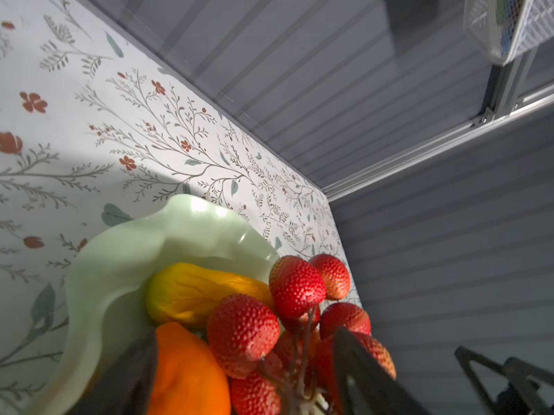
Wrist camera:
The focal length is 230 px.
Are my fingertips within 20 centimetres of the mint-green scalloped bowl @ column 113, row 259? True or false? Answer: True.
